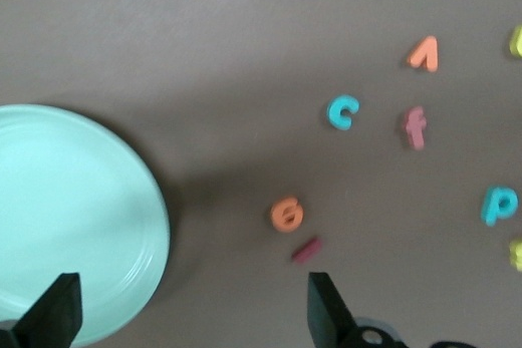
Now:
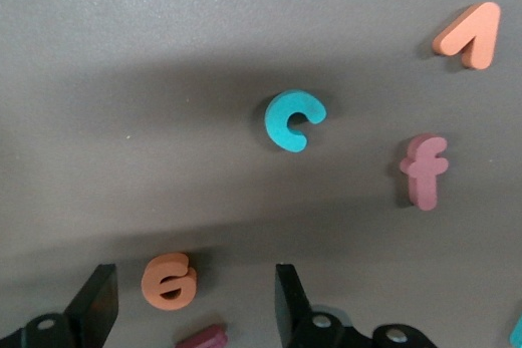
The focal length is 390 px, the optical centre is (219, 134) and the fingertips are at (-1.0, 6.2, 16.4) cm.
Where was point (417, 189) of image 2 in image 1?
[412, 138]
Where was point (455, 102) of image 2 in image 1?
[423, 90]
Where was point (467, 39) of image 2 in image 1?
[423, 56]
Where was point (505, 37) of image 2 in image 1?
[441, 54]
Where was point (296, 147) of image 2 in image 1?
[346, 127]
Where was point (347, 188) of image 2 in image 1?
[376, 144]
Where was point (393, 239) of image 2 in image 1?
[404, 169]
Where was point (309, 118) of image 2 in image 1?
[351, 110]
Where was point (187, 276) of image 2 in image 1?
[297, 209]
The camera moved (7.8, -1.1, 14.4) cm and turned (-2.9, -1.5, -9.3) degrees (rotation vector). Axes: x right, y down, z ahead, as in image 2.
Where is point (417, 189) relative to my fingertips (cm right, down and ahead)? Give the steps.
Match in image 1: (412, 138)
Lens distortion: small
Without the rotation = (412, 138) rotated by (2.9, 1.5, 9.3) degrees = (423, 151)
Disparity in y = 151 - 189 = -38 px
Pixels from centre = 151 - 134 = 17 px
Depth = (focal length × move down - pixels from centre × move ahead) / disparity = (390 × (-1.1) - 17 × 14.4) / (-38) = (-429 - 244.8) / (-38) = -673.8 / (-38) = 17.7 cm
Right of the camera = (x - centre x) × depth / focal length = (417 - 219) × 17.7 / 390 = 9.0 cm
Down from the camera = (y - centre y) × depth / focal length = (189 - 134) × 17.7 / 390 = 2.5 cm
Offset = (right, down, depth) - fingertips = (9.0, 2.5, 17.7) - (-1.0, 6.2, 16.4) = (10.0, -3.7, 1.3) cm
Would closing now pinch that exact spot? no
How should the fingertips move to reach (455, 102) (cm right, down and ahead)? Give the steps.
Match in image 1: (423, 90)
Lens distortion: small, but there's too little parallax to triangulate reliably
Depth ≈ 16.5 cm
Right of the camera = (x - centre x) × depth / focal length = (455 - 219) × 16.5 / 390 = 10.0 cm
Down from the camera = (y - centre y) × depth / focal length = (102 - 134) × 16.5 / 390 = -1.4 cm
Offset = (right, down, depth) - fingertips = (10.0, -1.4, 16.5) - (-1.0, 6.2, 16.4) = (11.0, -7.6, 0.1) cm
Would closing now pinch that exact spot? no
